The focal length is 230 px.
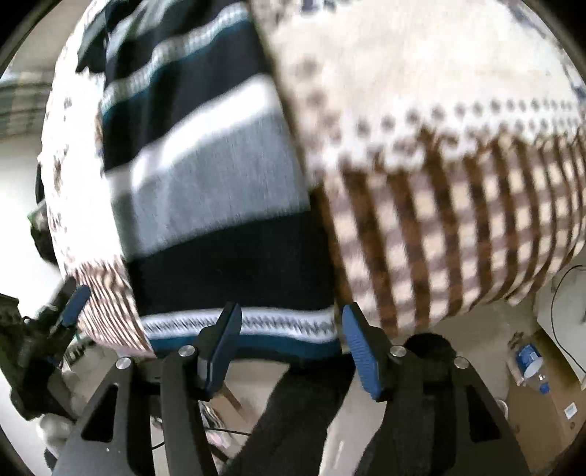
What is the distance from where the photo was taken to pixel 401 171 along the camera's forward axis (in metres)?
0.161

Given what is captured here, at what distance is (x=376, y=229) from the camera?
17.9 centimetres

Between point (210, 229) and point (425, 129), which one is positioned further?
point (210, 229)

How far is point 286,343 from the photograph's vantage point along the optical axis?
225 millimetres

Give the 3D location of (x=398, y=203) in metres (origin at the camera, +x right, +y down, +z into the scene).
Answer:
(0.088, -0.037, 0.168)

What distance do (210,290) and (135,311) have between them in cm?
21.9

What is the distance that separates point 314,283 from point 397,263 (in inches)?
3.00

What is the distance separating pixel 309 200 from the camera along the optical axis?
19.0cm

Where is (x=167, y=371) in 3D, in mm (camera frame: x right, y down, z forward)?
(-44, 44, 61)

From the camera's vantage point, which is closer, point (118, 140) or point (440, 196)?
point (440, 196)

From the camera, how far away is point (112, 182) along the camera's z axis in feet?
0.774

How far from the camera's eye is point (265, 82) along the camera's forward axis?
0.518 ft

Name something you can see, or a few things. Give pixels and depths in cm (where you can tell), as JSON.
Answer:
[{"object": "small striped sweater", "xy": [205, 190], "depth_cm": 20.2}, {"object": "cardboard box", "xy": [549, 402]}, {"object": "brown-and-cream patterned blanket", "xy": [457, 204], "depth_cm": 15.0}, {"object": "bottle", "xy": [529, 362]}]

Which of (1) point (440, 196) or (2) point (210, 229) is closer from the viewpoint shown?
(1) point (440, 196)

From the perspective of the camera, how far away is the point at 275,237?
196mm

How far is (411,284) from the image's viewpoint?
0.180 metres

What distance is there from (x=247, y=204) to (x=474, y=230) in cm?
20.8

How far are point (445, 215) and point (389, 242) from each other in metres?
0.057
